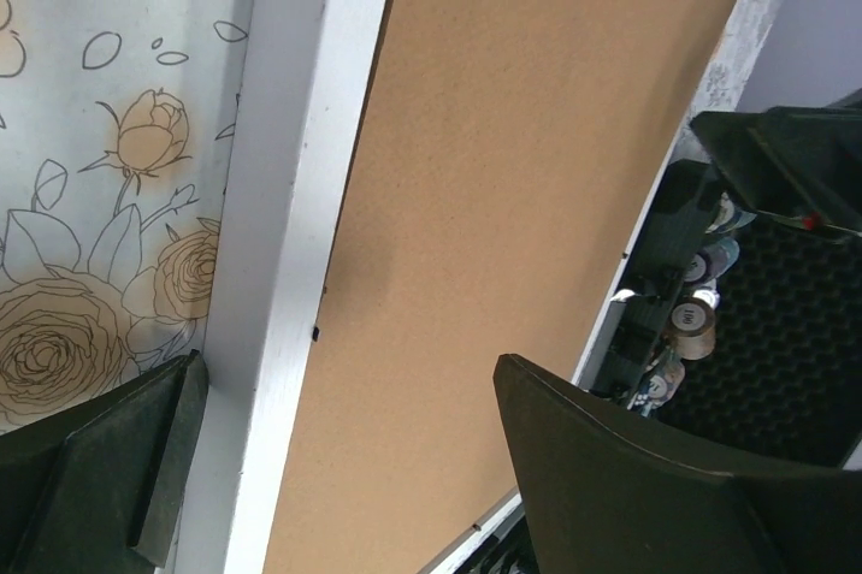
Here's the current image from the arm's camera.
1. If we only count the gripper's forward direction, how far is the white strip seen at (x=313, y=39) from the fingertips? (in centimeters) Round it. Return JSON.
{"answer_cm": 3}
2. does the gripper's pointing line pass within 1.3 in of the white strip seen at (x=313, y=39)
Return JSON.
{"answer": false}
